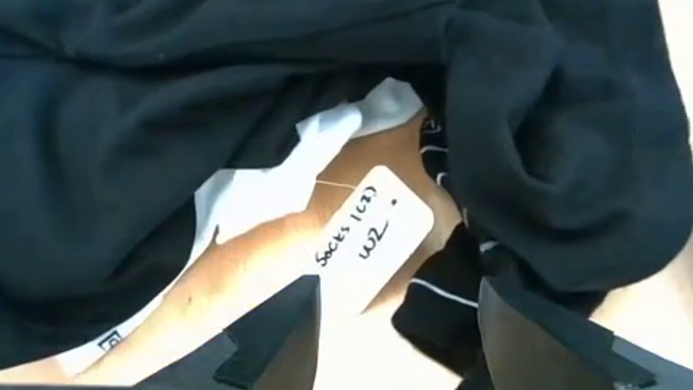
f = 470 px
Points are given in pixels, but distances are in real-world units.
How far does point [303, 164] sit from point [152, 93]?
around 5.9 cm
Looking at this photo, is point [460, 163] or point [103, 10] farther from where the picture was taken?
point [103, 10]
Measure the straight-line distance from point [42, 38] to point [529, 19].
around 19.1 cm
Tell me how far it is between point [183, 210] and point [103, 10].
around 8.4 cm
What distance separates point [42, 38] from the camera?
around 18.7 cm
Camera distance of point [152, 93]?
around 16.9 cm
